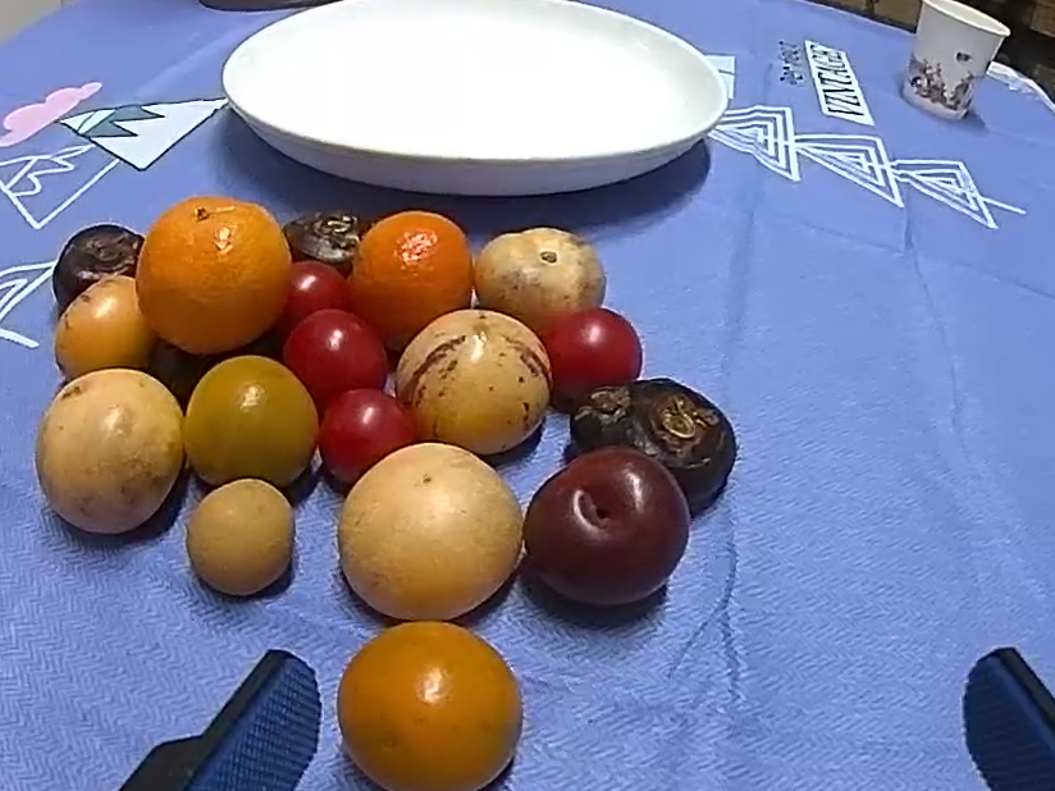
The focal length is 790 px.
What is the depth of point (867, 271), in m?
0.341
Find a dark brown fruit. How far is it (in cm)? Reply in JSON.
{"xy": [662, 420], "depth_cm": 22.0}
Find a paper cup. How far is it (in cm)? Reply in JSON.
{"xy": [960, 39], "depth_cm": 48.4}
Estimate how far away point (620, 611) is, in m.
0.197
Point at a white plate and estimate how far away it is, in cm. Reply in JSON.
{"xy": [412, 90], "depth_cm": 38.6}
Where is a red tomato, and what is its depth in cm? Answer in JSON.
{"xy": [364, 425], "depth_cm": 19.8}
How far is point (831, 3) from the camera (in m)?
1.295
